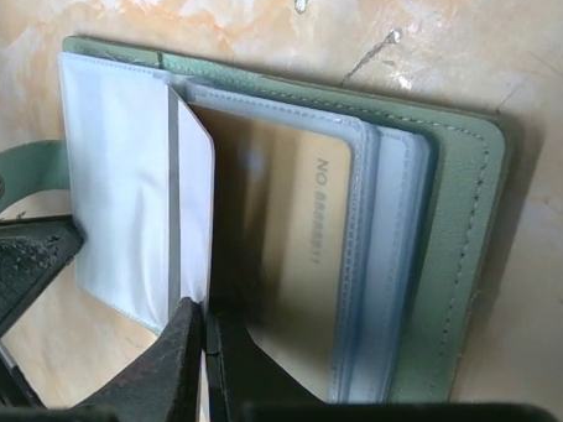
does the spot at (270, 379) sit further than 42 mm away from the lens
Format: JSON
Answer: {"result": true}
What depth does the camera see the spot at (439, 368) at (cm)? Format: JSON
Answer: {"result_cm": 11.8}
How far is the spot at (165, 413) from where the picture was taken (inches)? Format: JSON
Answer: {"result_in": 2.8}
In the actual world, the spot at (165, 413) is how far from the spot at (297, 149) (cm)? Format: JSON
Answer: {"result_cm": 7.4}
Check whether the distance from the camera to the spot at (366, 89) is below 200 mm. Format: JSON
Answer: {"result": true}
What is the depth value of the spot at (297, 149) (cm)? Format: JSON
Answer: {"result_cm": 12.8}
